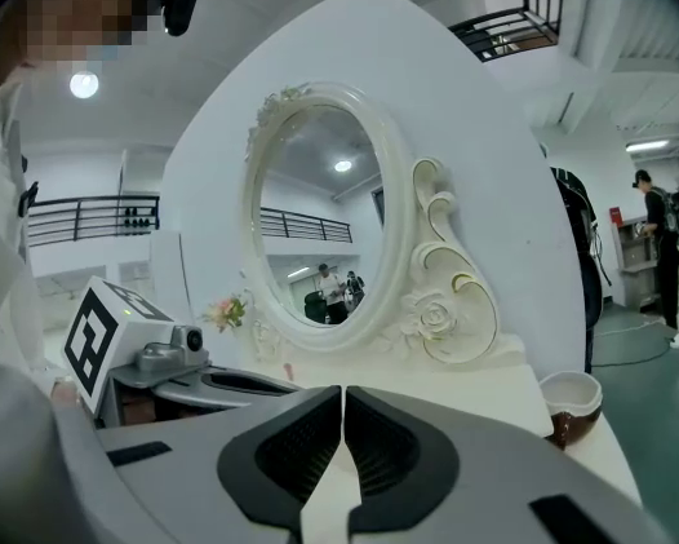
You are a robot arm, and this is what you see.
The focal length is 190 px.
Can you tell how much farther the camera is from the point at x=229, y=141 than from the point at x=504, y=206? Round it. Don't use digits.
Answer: fifty centimetres
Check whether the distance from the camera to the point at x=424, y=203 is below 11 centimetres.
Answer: no
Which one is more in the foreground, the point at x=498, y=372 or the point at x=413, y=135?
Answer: the point at x=498, y=372
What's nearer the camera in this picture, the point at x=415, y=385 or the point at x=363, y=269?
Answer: the point at x=415, y=385
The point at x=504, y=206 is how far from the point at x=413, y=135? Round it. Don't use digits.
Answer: nineteen centimetres
